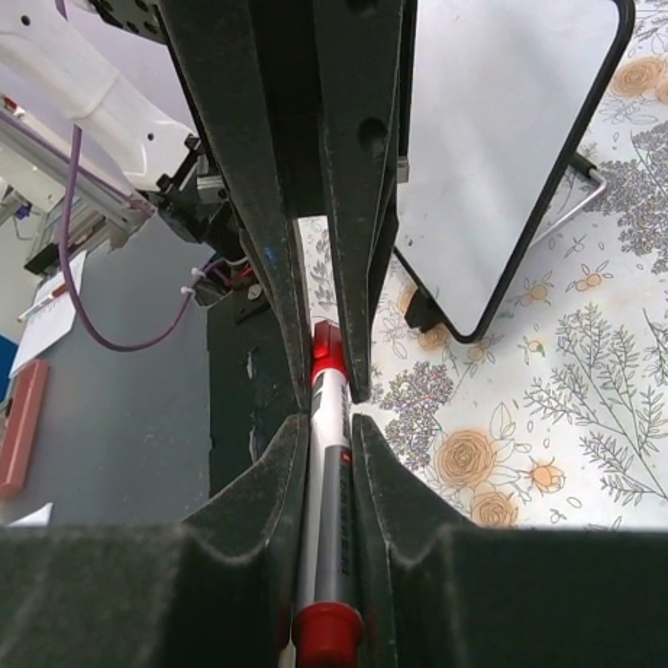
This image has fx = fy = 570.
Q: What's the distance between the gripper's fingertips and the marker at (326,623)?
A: 7.1 centimeters
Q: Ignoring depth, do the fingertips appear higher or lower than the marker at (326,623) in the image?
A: higher
